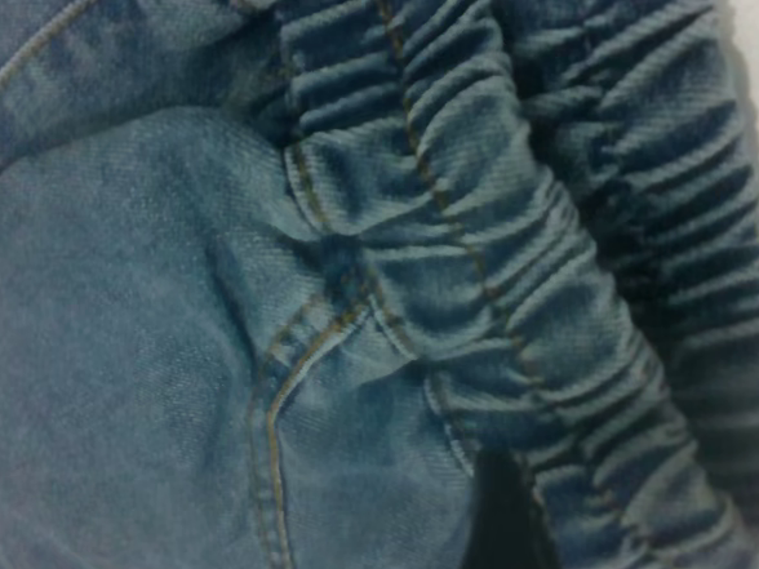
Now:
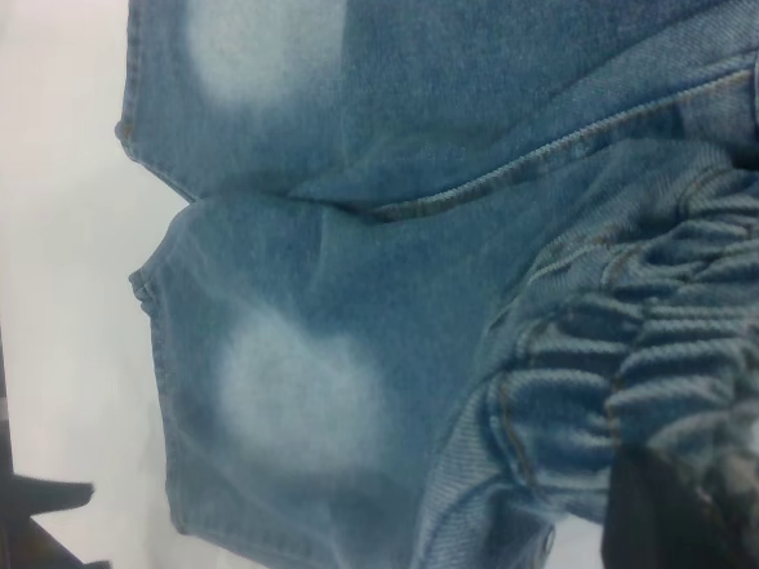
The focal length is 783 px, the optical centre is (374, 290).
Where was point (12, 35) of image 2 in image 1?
out of view
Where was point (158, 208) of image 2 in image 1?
out of view
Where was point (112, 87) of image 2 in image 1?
out of view
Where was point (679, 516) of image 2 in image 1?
on the gripper
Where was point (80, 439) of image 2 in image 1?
out of view
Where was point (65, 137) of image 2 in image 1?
out of view
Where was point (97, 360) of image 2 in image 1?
out of view
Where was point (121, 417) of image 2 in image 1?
out of view
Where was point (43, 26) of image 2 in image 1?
out of view
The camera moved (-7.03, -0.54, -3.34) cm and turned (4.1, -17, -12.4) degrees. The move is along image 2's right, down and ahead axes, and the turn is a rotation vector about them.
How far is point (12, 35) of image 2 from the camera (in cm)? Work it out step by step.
Same point in image 1: out of view, so can't triangulate
Estimated depth ~ 74.9 cm
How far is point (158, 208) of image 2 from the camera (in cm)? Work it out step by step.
Same point in image 1: out of view, so can't triangulate
Estimated depth ~ 50.7 cm
